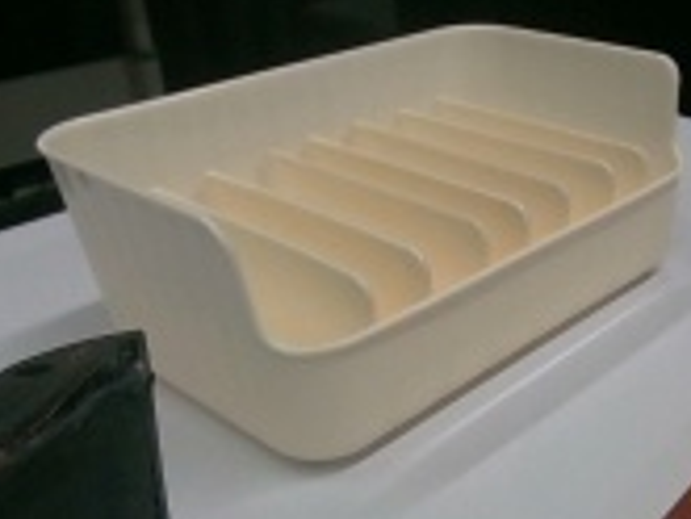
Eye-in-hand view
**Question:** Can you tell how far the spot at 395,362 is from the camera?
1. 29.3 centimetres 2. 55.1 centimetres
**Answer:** 1.

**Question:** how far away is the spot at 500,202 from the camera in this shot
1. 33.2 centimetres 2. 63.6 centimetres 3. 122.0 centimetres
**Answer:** 1.

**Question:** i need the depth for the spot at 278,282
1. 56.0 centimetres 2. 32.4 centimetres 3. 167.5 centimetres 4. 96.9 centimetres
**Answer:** 2.

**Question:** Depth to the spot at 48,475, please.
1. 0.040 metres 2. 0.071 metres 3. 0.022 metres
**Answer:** 2.

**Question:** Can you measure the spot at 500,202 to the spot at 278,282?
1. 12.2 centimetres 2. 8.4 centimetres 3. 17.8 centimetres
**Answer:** 2.

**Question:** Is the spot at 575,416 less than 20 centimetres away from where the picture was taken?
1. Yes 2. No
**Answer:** 2.

